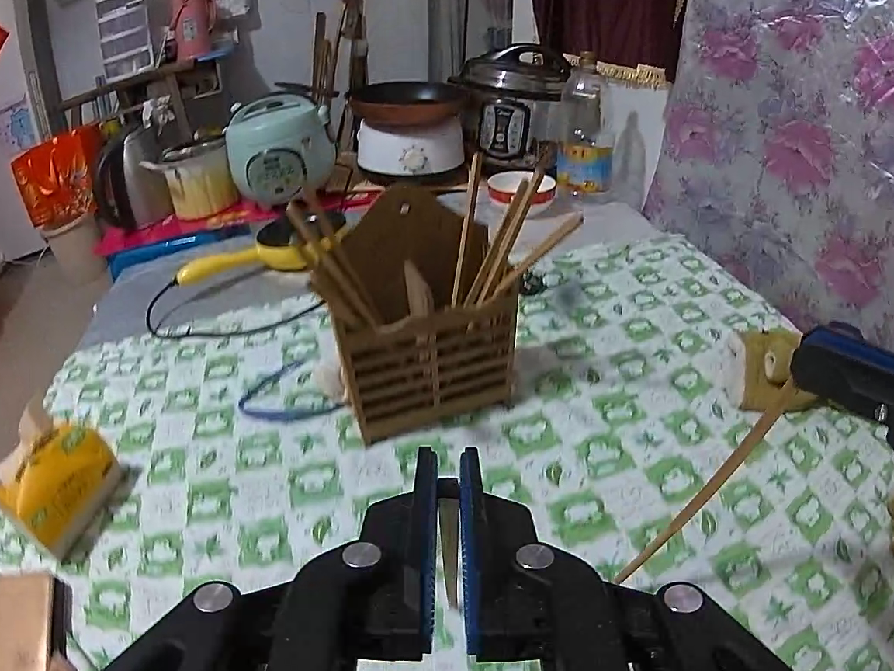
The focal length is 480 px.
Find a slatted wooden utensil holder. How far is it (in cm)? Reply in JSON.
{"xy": [414, 372], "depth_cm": 38.0}
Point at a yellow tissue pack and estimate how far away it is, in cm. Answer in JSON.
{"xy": [64, 471], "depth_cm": 29.3}
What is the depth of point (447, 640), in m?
0.263
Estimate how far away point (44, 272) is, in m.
1.681
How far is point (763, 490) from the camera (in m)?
0.330
